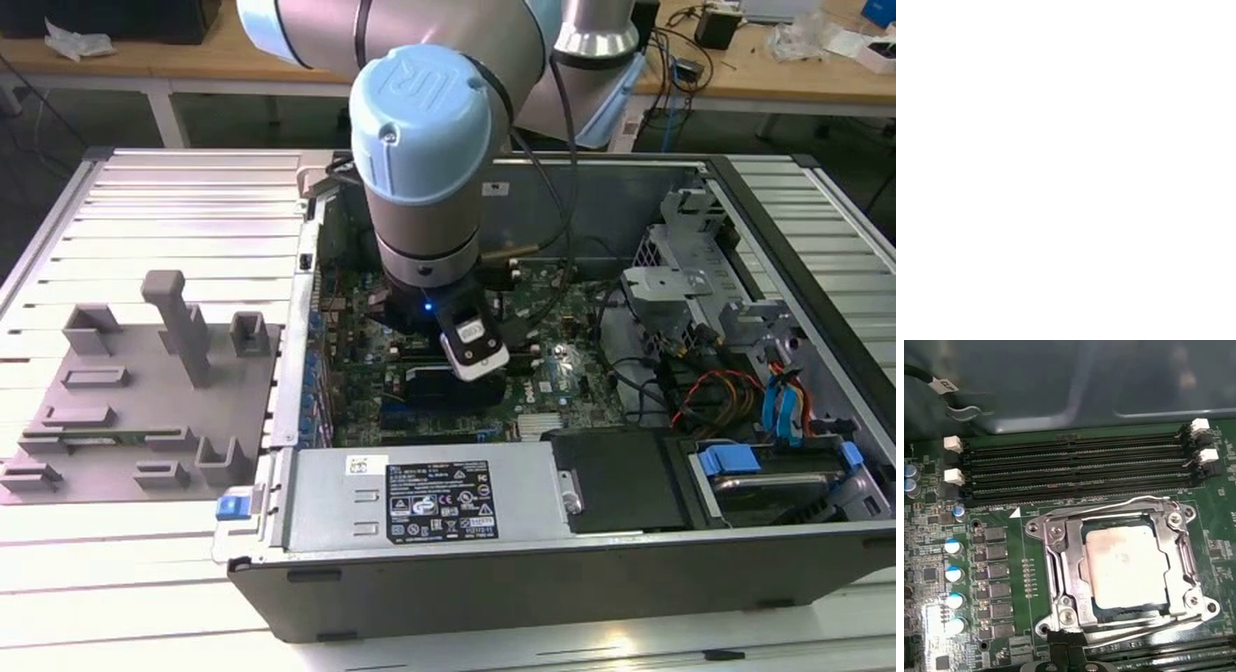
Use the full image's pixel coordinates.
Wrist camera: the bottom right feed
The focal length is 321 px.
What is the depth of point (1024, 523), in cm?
18.9
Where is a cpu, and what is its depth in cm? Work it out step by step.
Location: (1124, 569)
Edges: (1123, 526), (1132, 606)
Apparent size = √((1132 - 1123)² + (606 - 526)²) = 81 px
Real size ≈ 4.4 cm
Distance from the camera = focal length × real size / apparent size = 321 × 4.4 / 81 = 17.4 cm
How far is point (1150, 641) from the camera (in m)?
0.17
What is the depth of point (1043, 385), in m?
0.17
